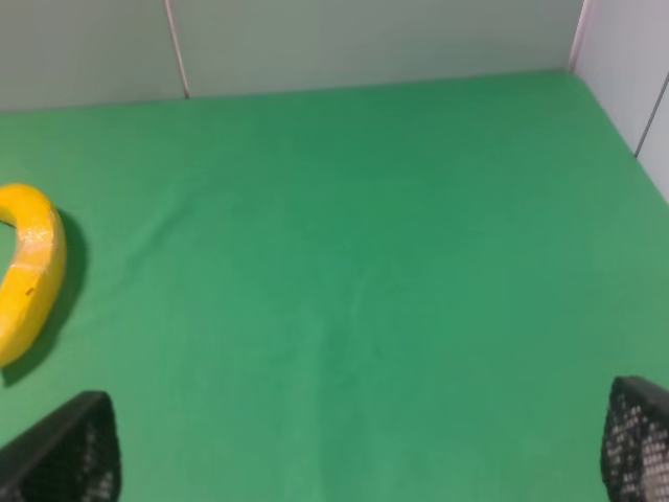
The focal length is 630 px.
the banana L/R of the jaws ... Left
end effector approach distance the banana ... 32 cm
